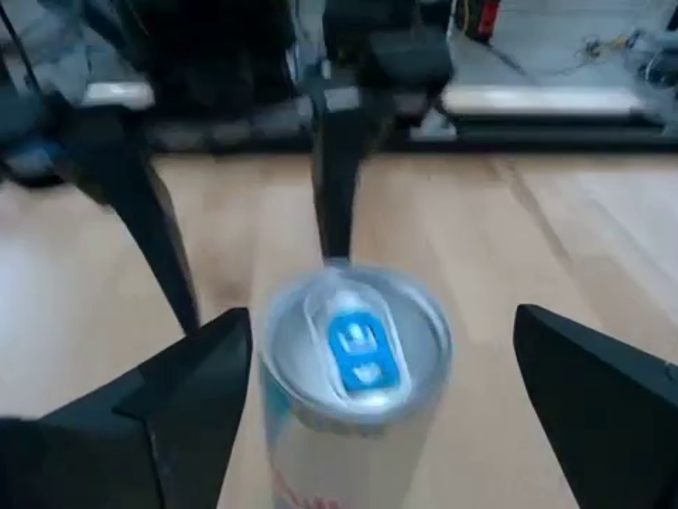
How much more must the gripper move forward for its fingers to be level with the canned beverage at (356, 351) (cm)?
roughly 0.6cm
